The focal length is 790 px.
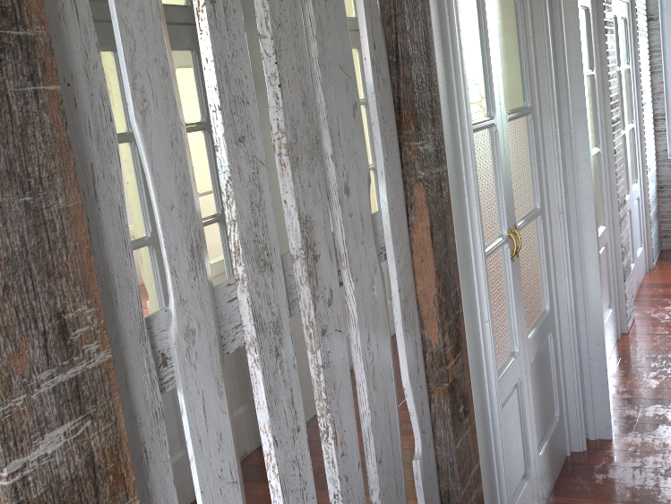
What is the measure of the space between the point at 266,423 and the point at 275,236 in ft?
1.08

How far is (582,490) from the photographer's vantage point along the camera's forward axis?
10.4 ft

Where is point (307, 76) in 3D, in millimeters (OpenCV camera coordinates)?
(-54, -343, 1549)

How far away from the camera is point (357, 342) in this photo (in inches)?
67.6

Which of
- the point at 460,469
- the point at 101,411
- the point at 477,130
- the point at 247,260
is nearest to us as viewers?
the point at 101,411

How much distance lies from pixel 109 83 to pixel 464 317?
128 inches

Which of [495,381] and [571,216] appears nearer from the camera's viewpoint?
[495,381]

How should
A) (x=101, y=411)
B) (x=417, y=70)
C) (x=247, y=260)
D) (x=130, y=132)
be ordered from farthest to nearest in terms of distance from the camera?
(x=130, y=132), (x=417, y=70), (x=247, y=260), (x=101, y=411)

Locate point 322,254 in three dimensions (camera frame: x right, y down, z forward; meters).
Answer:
(-0.02, 0.00, 1.58)

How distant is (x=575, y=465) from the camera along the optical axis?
3.37m

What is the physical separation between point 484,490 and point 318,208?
1154mm

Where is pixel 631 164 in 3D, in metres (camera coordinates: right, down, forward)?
(2.19, -0.65, 5.75)

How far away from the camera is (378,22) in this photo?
1.85 metres

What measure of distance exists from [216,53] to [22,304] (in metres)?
0.57

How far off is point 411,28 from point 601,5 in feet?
10.0

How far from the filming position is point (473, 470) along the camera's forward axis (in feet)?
7.27

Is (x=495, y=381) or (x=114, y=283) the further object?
(x=495, y=381)

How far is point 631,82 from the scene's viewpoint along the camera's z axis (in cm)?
581

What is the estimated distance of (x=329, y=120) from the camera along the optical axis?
5.32 ft

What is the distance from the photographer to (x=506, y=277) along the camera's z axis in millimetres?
2775

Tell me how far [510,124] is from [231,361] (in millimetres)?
1822

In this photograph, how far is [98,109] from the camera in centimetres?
106

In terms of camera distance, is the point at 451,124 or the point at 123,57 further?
the point at 451,124
